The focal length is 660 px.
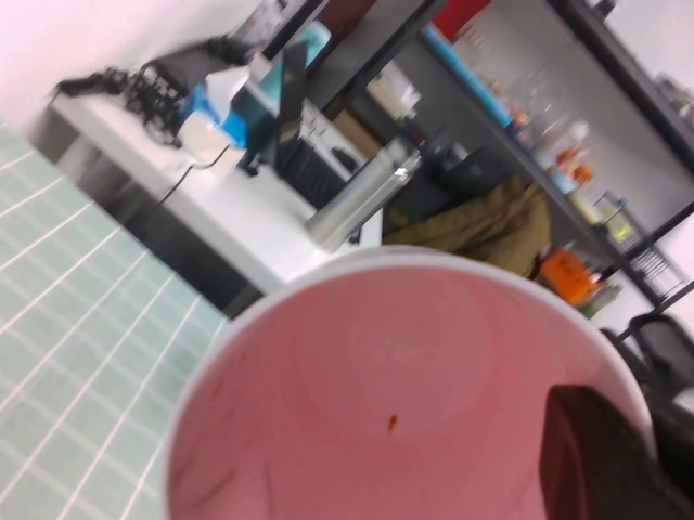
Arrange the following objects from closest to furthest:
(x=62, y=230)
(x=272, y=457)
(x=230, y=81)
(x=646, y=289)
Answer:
(x=272, y=457) < (x=62, y=230) < (x=230, y=81) < (x=646, y=289)

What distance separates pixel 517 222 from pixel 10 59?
4.652 feet

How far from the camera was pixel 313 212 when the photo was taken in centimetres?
134.2

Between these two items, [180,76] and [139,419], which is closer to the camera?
[139,419]

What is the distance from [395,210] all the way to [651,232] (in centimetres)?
156.9

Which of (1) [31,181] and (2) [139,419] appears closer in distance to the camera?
(2) [139,419]

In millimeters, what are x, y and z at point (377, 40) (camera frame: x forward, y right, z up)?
(2681, 113, 917)

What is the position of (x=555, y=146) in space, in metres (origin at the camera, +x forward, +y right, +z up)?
(2.722, 0.845, 0.494)

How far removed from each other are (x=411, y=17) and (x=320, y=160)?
1.041 metres

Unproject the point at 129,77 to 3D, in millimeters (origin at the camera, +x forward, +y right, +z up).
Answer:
(1045, -346, 298)

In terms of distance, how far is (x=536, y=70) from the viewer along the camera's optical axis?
2700 millimetres

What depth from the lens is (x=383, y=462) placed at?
16.3 centimetres

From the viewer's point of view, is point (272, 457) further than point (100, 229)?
No

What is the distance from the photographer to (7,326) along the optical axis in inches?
20.79

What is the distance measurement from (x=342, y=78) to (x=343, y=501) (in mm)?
2712

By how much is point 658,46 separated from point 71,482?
8.707 feet

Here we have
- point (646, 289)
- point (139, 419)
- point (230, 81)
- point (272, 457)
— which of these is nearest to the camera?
point (272, 457)

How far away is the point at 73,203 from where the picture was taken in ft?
2.363

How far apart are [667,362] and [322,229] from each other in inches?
59.36

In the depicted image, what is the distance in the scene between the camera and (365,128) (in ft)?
8.071

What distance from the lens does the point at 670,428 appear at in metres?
0.096

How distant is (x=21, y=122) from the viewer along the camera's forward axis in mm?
855

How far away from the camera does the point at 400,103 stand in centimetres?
242.2
